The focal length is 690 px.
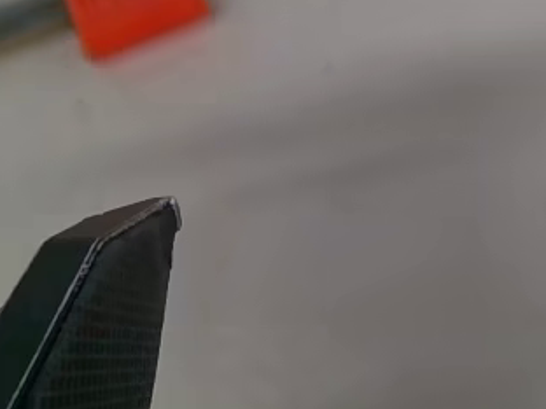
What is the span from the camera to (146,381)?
0.087 m

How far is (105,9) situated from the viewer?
164 mm

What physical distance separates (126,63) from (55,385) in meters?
0.112

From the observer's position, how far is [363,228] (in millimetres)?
143

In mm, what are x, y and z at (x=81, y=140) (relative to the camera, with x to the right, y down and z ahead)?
(-42, -14, 154)

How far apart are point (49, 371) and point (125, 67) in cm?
11.1

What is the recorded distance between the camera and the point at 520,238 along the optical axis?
14.0 centimetres

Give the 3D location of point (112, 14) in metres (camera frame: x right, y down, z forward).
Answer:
(-0.037, -0.045, 0.164)

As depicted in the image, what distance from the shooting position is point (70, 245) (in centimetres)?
7.7

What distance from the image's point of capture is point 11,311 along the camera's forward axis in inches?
2.71

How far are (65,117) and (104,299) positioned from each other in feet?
0.299

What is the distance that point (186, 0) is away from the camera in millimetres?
169

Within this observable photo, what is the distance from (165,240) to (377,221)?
6.0 centimetres

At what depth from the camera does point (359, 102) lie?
0.164 meters

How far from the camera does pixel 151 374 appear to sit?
0.089 metres

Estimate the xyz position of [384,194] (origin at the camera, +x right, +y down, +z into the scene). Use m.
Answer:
(0.024, -0.002, 0.149)
